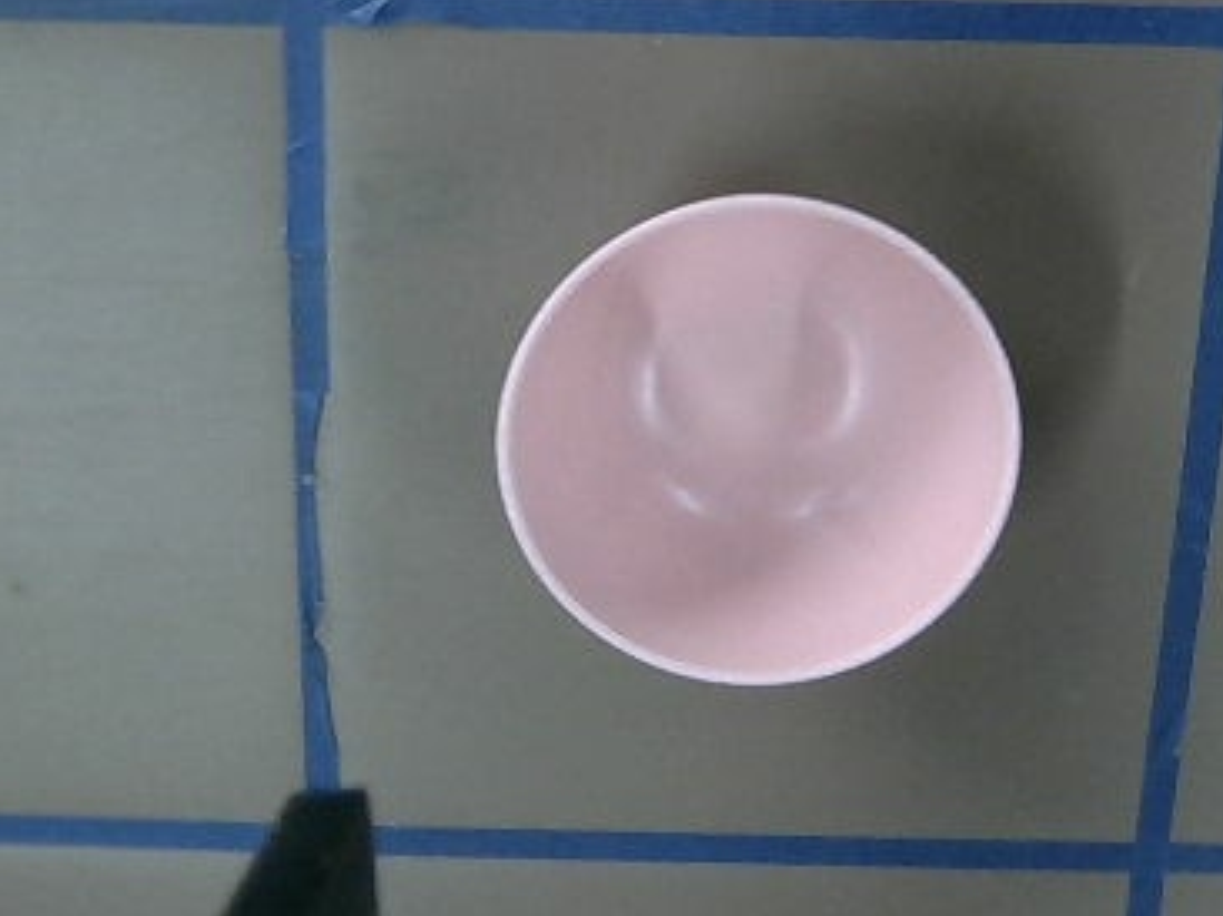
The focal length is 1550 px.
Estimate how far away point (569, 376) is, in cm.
38.0
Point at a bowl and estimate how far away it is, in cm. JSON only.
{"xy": [763, 406], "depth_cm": 40.5}
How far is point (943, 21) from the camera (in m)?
0.38
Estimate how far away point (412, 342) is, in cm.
40.5
